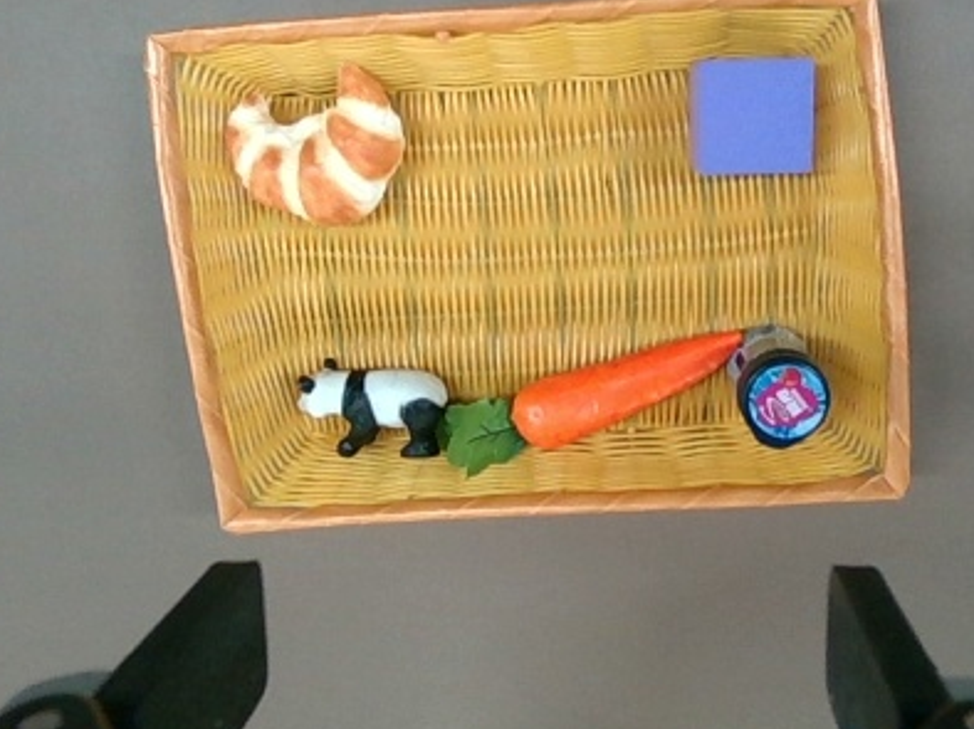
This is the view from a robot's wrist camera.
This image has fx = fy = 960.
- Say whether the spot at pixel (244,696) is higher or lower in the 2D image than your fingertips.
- Lower
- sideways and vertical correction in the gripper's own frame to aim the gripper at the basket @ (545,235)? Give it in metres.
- Left 0.03 meters and up 0.04 meters
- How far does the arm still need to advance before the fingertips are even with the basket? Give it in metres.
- 0.43 meters
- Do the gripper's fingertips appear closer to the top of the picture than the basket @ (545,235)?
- No
